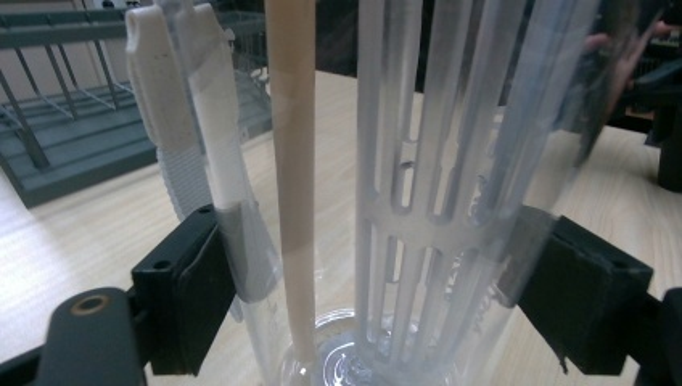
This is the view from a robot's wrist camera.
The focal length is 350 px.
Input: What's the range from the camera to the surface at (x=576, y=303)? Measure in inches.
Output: 2.8
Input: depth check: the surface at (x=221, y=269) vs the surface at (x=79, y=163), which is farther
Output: surface at (x=79, y=163)
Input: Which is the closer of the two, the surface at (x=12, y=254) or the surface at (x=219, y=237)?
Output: surface at (x=219, y=237)
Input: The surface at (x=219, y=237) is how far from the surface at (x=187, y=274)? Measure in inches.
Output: 0.6
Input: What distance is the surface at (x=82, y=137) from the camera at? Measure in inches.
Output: 10.3
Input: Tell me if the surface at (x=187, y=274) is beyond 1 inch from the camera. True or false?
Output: True
